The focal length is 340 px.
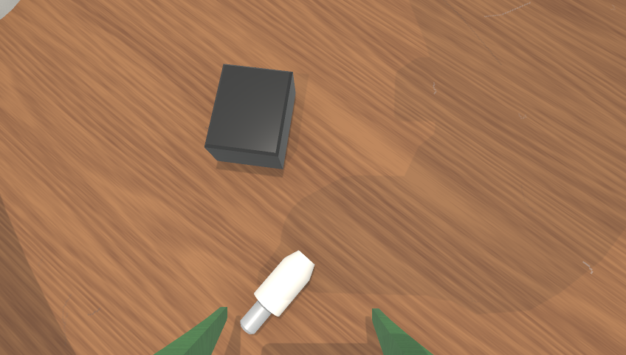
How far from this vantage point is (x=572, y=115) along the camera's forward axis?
0.613 ft

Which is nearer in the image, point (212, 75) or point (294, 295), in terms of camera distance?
point (294, 295)

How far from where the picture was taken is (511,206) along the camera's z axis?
17.5cm

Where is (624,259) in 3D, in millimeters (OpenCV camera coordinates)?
(152, 40, 168)

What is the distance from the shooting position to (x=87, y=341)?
162mm

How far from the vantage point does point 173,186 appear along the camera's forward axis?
18.1 centimetres

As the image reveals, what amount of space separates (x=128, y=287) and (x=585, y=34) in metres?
0.285

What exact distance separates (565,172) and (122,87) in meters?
0.245

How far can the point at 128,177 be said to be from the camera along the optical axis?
182mm

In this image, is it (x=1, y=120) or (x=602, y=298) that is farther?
(x=1, y=120)

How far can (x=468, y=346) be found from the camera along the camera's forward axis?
15.9 centimetres

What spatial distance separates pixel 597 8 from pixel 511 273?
6.59 inches

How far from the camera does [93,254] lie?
0.172 meters

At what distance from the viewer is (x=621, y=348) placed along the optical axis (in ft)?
0.517

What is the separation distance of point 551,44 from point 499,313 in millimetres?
153

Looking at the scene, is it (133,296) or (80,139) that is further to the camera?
(80,139)

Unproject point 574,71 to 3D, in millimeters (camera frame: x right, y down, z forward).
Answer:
(147, -60, 194)

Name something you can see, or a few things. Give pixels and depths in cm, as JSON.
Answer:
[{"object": "block", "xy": [252, 116], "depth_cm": 16.4}, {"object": "plug", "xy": [278, 291], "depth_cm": 15.2}]
